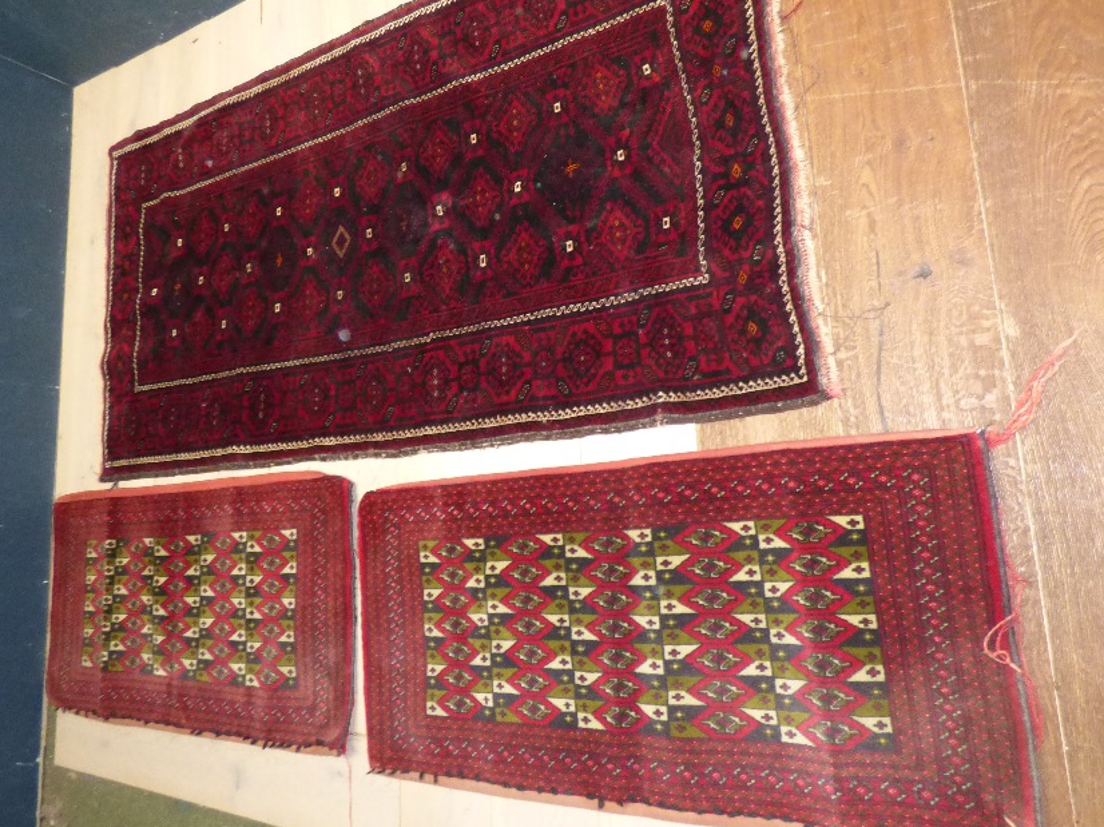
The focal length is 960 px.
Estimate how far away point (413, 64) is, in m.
2.253
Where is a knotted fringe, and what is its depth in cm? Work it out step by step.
Pixel: (1028, 398)
Edge pixels: (992, 449), (1075, 333)
Span in pixels = √((1075 − 992)² + (449 − 333)²) = 143 px
Real span ≈ 22.9 cm
Depth = focal length × real span ÷ span in pixels = 960 × 22.9 ÷ 143 = 153.7 cm
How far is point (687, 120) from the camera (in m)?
1.832
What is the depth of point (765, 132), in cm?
173.9
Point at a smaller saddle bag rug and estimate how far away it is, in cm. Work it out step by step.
Pixel: (713, 636)
Edge pixels: (365, 609), (1017, 663)
Span in pixels = √((1017 − 365)² + (663 − 609)²) = 654 px
Real span ≈ 114.7 cm
Depth = focal length × real span ÷ span in pixels = 960 × 114.7 ÷ 654 = 168.4 cm
